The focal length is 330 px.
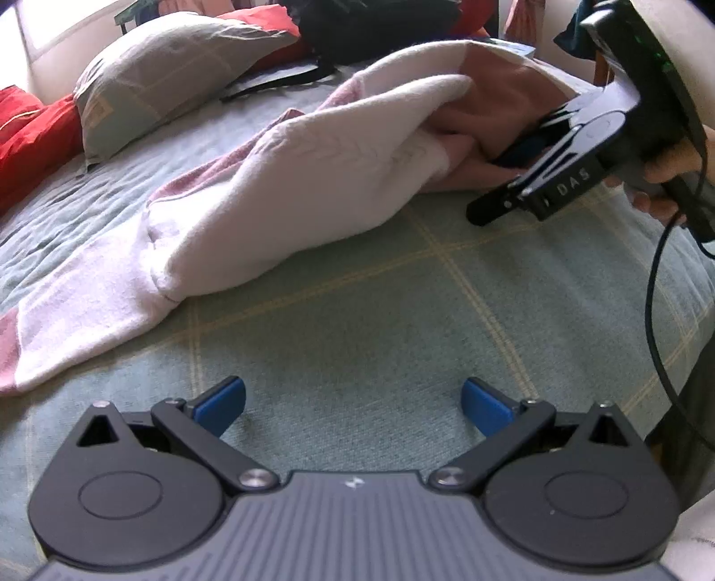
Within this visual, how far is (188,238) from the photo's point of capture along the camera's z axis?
0.591 ft

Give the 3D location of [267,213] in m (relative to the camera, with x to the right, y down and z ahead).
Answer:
(-0.048, -0.048, 0.177)

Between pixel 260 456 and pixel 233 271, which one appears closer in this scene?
pixel 260 456

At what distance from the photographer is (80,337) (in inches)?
7.15

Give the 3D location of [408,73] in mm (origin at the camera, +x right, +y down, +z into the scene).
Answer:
(42, -177, 212)

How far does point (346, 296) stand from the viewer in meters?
0.188

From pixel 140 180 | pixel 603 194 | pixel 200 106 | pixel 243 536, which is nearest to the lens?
pixel 243 536

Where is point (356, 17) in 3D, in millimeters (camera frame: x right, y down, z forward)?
(5, -490, 421)

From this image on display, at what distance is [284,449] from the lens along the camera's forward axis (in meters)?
0.139

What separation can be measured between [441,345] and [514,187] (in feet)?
0.335

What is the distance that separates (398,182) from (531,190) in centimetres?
8.0

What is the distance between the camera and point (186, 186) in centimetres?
27.6

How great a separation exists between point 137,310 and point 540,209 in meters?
0.252

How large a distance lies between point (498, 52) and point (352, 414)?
32.0cm

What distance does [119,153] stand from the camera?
0.422 meters

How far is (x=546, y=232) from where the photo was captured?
8.24 inches

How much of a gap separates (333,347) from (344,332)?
0.034 ft

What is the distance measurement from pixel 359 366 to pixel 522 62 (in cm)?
30.2

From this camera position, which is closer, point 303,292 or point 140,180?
point 303,292

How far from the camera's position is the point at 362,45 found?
49.7 cm

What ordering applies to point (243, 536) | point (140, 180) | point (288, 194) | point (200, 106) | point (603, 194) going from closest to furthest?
point (243, 536), point (288, 194), point (603, 194), point (140, 180), point (200, 106)

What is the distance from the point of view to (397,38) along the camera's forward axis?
51.5 cm
